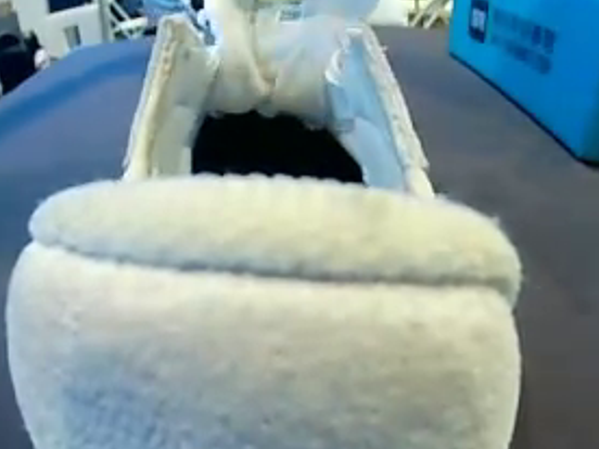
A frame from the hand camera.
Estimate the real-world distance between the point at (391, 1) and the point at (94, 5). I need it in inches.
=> About 140.0 in, straight-line.
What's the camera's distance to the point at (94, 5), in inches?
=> The point at (94, 5) sits about 149.7 in away.
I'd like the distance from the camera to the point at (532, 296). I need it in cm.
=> I'd say 19.4 cm.
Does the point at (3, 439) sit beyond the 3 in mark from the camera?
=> Yes.
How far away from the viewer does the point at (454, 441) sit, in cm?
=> I'd estimate 4.6 cm.
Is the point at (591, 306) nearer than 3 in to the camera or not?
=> No.
